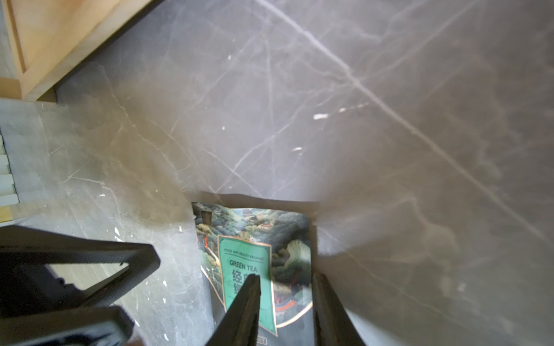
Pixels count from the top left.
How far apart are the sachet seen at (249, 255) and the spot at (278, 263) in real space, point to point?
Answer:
About 2.0 centimetres apart.
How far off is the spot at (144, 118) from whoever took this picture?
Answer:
Looks like 15.8 centimetres.
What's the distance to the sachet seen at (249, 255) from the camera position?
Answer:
The camera is 11.8 centimetres from the sachet seen at (249, 255).
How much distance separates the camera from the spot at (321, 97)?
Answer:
The camera is 9.1 centimetres from the spot at (321, 97).
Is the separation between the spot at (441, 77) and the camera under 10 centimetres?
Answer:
yes
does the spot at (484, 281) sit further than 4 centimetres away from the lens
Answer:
yes
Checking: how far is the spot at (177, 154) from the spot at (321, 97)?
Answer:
It's about 11.2 centimetres.
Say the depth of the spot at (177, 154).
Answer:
Depth: 14.4 centimetres.
